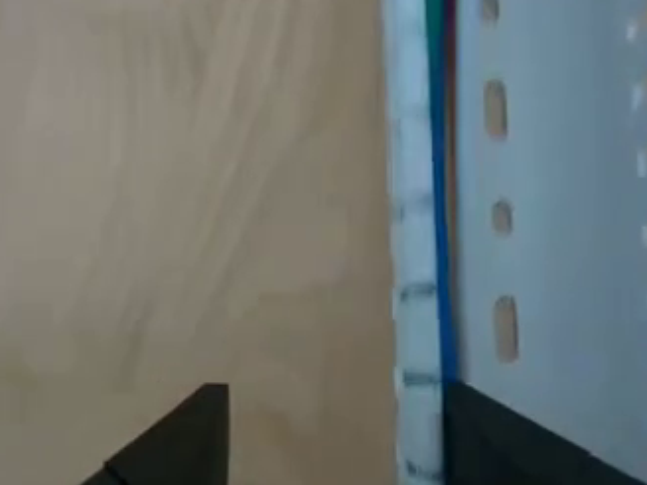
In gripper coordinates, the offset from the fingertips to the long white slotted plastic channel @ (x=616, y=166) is 6.6 centimetres to the right, 3.6 centimetres up and 4.2 centimetres forward.
